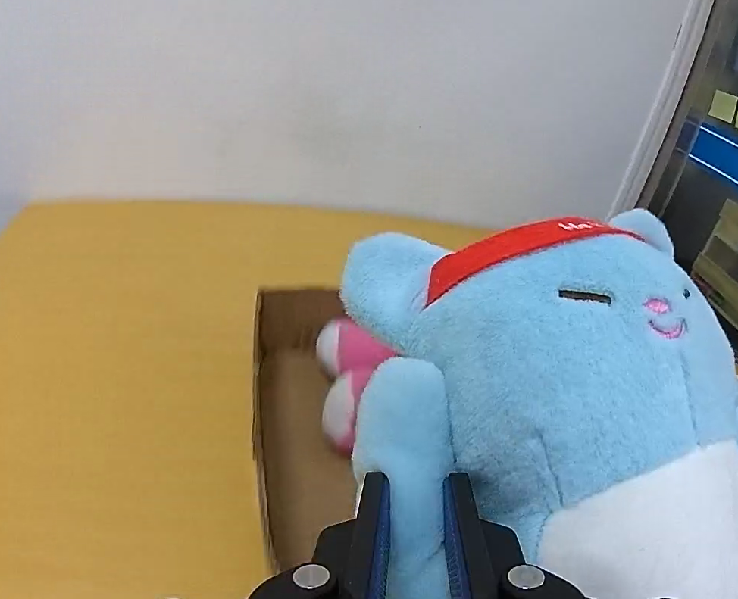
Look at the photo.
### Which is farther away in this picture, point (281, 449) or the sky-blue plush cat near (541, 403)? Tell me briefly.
The farther one is point (281, 449).

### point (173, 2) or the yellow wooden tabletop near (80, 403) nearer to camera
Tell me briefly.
The nearer one is the yellow wooden tabletop near (80, 403).

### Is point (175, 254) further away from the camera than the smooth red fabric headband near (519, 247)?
Yes

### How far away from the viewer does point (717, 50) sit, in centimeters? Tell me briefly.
Its depth is about 79.2 cm.

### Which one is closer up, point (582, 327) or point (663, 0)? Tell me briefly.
Point (582, 327) is closer.

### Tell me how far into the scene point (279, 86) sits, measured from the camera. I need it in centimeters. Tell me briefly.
Point (279, 86) sits about 75.1 cm away.

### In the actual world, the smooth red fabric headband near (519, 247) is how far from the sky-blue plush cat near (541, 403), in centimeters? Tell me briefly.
4.6 cm

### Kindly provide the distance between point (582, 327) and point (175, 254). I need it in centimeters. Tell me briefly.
About 62.8 cm.

